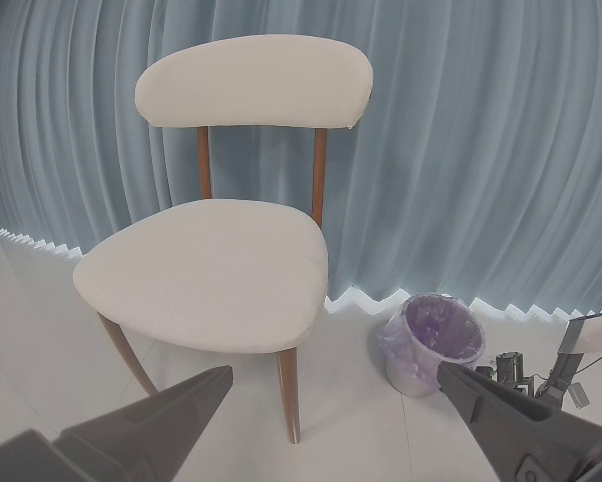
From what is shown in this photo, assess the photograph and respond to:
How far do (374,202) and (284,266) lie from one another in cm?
49.2

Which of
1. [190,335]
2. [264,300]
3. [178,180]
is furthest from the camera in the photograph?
[178,180]

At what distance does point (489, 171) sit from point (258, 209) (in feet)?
2.252

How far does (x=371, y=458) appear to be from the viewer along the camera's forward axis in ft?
1.310

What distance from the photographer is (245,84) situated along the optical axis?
0.393m

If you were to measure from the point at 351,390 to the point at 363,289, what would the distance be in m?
0.408

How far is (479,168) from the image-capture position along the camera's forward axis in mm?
549

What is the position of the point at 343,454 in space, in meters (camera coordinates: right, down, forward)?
(0.095, 0.556, 0.420)

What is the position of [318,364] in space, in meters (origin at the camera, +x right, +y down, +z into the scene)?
(0.052, 0.412, 0.675)

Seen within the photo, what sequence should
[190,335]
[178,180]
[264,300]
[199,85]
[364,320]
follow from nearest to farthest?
[190,335], [264,300], [199,85], [178,180], [364,320]

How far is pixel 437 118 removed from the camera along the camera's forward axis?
52.2 cm

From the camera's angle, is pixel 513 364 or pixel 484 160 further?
pixel 484 160

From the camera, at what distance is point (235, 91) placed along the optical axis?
406mm

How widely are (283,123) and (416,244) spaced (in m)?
0.615

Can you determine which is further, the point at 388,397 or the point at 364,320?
the point at 364,320

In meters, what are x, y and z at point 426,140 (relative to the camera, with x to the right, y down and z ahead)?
(0.339, -0.286, 0.530)

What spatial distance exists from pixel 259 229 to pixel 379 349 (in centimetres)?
60.9

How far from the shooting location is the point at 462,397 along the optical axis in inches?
2.25

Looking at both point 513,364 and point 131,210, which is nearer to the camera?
point 513,364

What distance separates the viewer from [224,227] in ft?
1.332

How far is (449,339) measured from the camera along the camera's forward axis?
545 mm

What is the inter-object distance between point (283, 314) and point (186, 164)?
621 mm

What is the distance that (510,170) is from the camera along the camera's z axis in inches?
21.87
